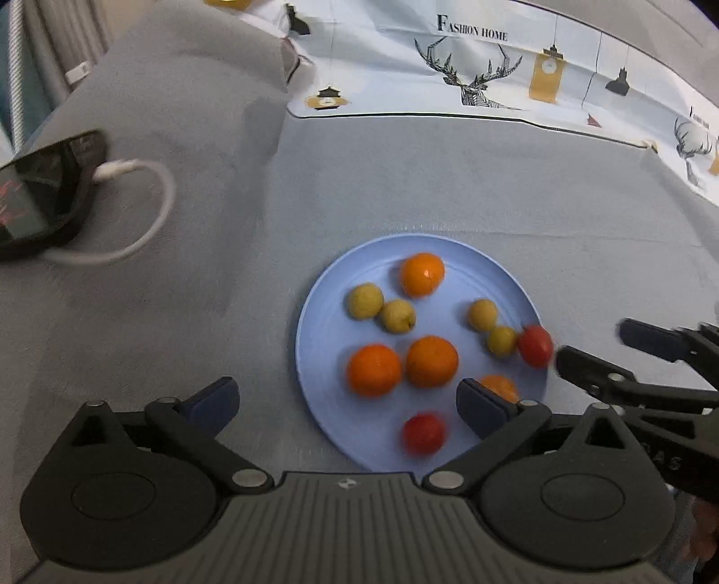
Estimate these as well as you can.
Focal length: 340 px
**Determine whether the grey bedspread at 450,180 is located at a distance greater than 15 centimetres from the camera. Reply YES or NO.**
YES

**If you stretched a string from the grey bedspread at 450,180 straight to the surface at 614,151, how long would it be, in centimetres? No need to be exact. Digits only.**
37

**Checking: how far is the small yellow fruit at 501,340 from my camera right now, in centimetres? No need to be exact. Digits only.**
24

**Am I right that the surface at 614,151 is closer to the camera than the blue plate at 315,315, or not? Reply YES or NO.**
NO

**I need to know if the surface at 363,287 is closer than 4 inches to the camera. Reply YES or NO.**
NO

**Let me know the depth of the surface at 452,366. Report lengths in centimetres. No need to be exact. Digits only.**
22

